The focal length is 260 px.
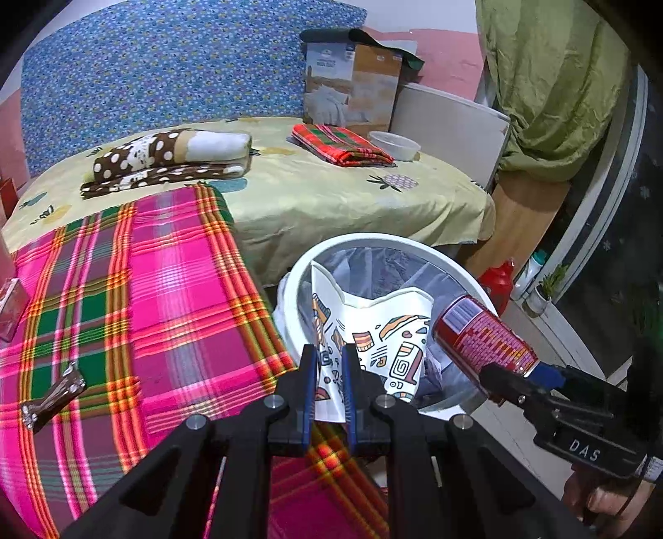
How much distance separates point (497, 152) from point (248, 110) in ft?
3.84

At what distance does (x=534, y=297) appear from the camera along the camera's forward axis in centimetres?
80.6

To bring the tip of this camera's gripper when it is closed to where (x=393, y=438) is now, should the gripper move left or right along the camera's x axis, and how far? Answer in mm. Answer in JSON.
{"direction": "right", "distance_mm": 19}

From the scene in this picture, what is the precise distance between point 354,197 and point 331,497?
574 millimetres

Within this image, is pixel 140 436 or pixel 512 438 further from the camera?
pixel 512 438

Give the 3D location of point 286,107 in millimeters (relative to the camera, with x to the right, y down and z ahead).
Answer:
(-224, -967, 1131)

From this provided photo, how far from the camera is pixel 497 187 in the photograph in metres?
0.83

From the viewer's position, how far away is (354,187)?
2.014ft

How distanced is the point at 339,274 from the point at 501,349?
0.22 metres

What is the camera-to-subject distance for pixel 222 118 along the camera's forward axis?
3.303ft

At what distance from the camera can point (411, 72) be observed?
2.960 ft

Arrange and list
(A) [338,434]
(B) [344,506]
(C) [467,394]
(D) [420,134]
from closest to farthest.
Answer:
(B) [344,506] → (A) [338,434] → (C) [467,394] → (D) [420,134]

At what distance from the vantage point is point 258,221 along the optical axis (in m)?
0.47

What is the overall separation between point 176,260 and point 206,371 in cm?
13.6

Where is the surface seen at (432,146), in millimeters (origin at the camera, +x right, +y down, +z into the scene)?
(485, -648, 991)

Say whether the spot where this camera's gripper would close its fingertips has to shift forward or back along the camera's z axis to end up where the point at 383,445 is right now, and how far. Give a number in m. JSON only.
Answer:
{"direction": "back", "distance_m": 0.066}

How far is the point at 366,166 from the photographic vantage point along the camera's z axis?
755 millimetres

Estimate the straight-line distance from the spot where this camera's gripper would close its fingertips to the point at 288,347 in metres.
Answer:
0.07

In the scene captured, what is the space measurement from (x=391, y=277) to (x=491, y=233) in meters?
0.80

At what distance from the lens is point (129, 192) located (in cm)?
47.1

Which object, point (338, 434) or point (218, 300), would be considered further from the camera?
point (218, 300)

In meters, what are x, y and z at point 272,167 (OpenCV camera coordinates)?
(-0.151, -0.324, 0.635)

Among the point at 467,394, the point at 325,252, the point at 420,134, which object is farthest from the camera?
the point at 420,134

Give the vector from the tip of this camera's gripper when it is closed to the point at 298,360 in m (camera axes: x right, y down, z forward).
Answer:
(-0.022, 0.022, 0.058)

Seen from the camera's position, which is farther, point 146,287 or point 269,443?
point 146,287

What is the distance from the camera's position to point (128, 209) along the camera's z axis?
27.8 cm

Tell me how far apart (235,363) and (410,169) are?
0.90m
